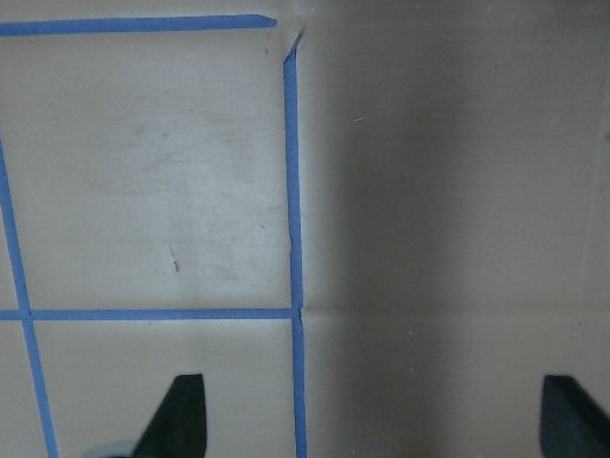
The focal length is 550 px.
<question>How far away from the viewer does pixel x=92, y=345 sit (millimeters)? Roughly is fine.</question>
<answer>490 millimeters</answer>
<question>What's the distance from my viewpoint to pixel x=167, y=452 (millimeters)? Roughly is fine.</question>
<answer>105 millimeters</answer>
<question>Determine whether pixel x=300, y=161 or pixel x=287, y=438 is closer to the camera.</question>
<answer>Pixel x=300, y=161</answer>
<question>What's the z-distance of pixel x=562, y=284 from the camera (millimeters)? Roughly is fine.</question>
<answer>449 millimeters</answer>
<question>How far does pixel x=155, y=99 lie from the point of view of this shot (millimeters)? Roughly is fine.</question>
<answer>420 millimeters</answer>
